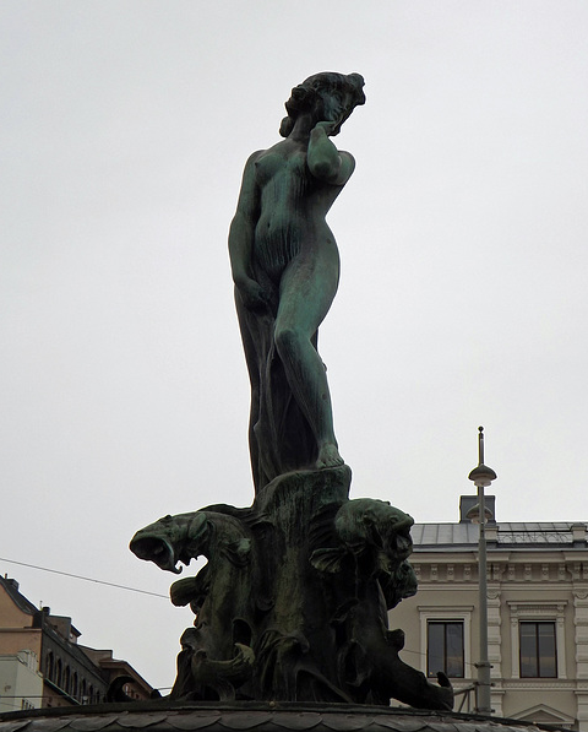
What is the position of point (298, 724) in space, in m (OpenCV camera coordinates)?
(0.02, 1.49, 6.09)

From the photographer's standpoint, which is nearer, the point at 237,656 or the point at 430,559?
the point at 237,656

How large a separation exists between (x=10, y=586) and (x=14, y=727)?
5897 centimetres

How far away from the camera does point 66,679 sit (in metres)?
62.8

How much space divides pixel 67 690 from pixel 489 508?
21474mm

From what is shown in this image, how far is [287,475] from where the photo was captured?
832 cm

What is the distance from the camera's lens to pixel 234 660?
7494 mm

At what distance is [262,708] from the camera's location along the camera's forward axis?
6.19m

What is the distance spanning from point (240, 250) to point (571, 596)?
3424cm

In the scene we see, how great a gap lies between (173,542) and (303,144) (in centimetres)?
288

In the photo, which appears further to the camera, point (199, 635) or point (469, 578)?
point (469, 578)

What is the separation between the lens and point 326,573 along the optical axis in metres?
7.88

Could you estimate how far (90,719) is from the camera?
6.25 m

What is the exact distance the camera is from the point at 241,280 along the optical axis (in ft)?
30.1

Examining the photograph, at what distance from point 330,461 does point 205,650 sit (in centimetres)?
132

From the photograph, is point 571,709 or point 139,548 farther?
point 571,709

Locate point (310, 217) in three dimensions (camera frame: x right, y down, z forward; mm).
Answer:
(104, -933, 9225)

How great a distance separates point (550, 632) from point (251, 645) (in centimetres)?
3522

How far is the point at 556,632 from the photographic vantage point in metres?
41.6

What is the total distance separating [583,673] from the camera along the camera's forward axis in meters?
41.0

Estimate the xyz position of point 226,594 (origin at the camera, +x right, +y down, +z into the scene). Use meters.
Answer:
(-0.37, 1.25, 8.04)

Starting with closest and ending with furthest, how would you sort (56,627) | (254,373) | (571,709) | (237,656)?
1. (237,656)
2. (254,373)
3. (571,709)
4. (56,627)

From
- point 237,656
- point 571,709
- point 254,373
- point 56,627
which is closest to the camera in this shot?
point 237,656
